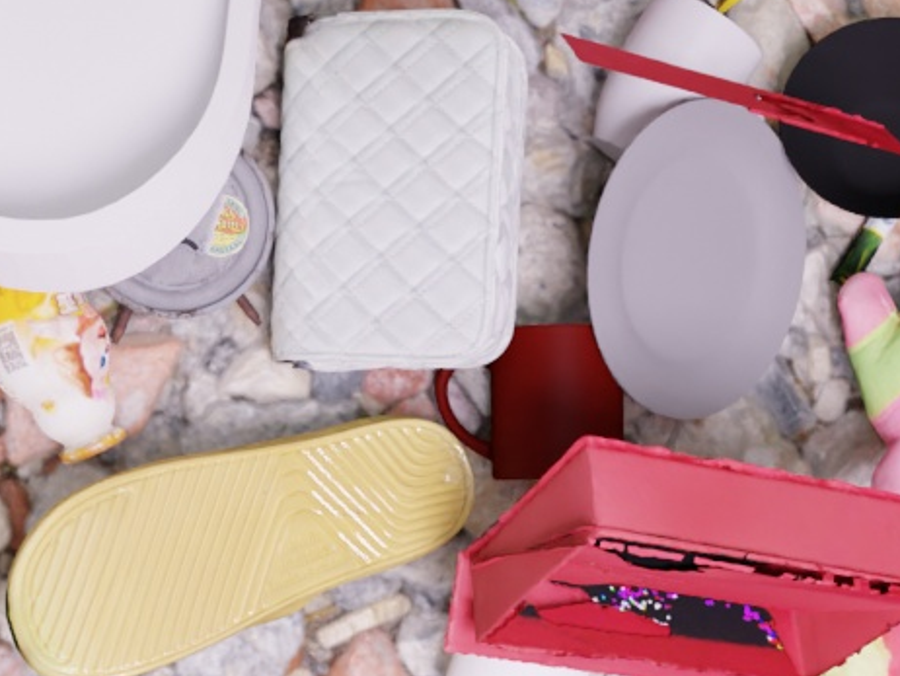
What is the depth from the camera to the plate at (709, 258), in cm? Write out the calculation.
Edges: (697, 98), (695, 418)
True span across the view ~ 17.8 cm
Span in pixels = sqrt((697 - 695)**2 + (418 - 98)**2) = 320 px
Focal length ~ 1790 px
Depth = focal length * true span / span in pixels = 1790 * 17.8 / 320 = 99.6 cm
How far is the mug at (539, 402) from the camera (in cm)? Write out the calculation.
Edges: (448, 430), (601, 354)
True span across the view ~ 9.5 cm
Span in pixels = sqrt((601 - 448)**2 + (430 - 354)**2) = 171 px
Depth = focal length * true span / span in pixels = 1790 * 9.5 / 171 = 99.4 cm
